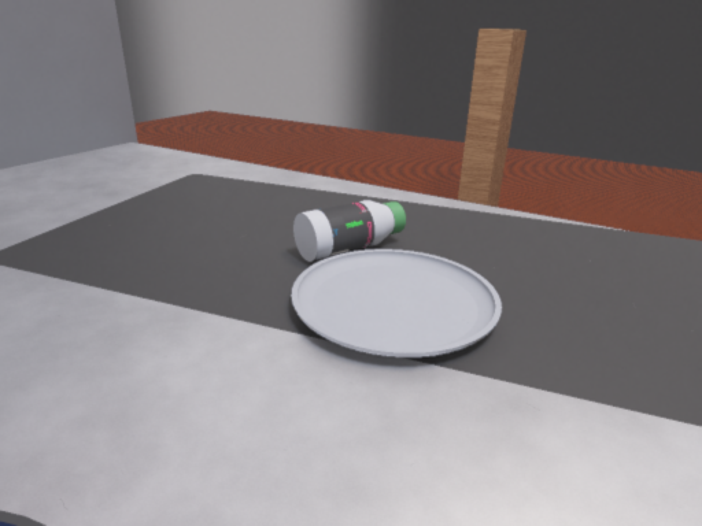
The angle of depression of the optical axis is 26 degrees.
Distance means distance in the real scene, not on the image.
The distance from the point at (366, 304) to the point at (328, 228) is 8.4 cm.
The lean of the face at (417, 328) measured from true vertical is 90 degrees.
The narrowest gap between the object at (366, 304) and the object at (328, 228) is 0.7 cm.
